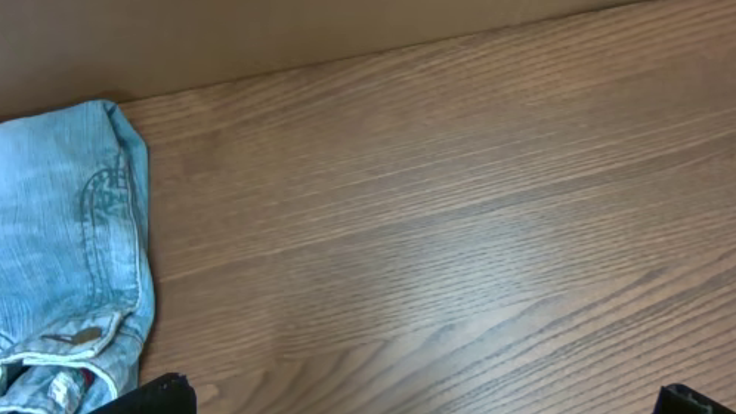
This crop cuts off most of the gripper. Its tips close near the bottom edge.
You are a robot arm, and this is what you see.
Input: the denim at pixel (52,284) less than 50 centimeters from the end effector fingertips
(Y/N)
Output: Y
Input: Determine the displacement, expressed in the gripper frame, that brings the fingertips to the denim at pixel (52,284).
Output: left: 26.5 centimeters, then down: 10.9 centimeters, then forward: 21.4 centimeters
